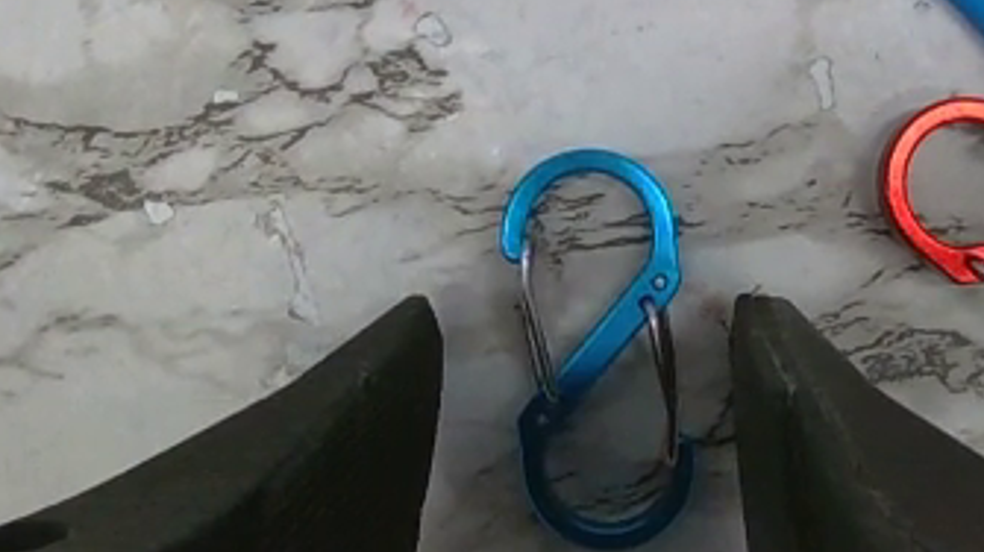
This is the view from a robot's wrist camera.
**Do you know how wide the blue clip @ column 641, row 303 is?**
1.9 centimeters

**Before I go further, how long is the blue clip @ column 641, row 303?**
5.3 centimeters

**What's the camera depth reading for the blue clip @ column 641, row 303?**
15.1 centimeters

